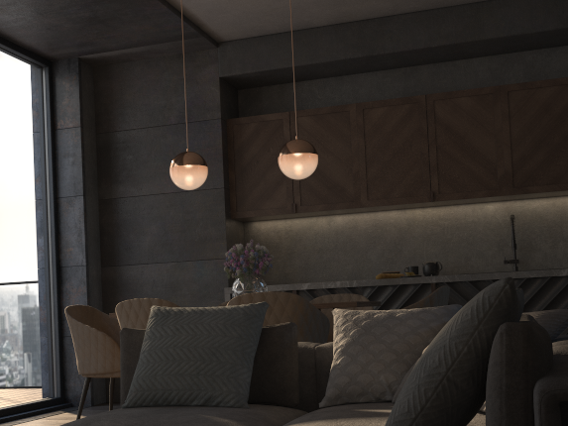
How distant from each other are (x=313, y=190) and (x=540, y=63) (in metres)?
2.08

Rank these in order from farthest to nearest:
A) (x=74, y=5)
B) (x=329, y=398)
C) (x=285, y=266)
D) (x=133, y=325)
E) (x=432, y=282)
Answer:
1. (x=285, y=266)
2. (x=432, y=282)
3. (x=74, y=5)
4. (x=133, y=325)
5. (x=329, y=398)

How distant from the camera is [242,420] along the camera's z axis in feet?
9.77

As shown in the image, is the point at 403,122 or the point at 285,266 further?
the point at 285,266

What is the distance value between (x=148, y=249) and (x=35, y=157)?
1.24 meters

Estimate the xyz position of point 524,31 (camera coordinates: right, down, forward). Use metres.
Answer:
(1.82, -1.37, 6.91)

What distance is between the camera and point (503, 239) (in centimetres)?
727

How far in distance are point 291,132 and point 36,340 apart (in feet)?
9.02

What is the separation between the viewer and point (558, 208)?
23.5 feet

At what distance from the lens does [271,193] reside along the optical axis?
294 inches

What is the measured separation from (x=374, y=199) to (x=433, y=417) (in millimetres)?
5306

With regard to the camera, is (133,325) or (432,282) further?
(432,282)

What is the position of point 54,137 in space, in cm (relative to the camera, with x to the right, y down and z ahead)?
(-200, -66, 754)

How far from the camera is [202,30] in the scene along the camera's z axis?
7241mm

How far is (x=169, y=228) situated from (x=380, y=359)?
4512 mm

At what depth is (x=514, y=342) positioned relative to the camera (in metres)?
1.81

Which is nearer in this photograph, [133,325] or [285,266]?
[133,325]

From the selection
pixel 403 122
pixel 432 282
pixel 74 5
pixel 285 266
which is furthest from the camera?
pixel 285 266

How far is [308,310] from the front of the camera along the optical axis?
4.38 metres

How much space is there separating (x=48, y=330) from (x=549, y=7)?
4.72 meters

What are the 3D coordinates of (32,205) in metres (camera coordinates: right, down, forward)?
(-2.09, -0.06, 7.17)

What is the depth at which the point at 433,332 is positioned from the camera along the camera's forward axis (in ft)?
10.9

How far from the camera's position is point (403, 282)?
22.5 ft
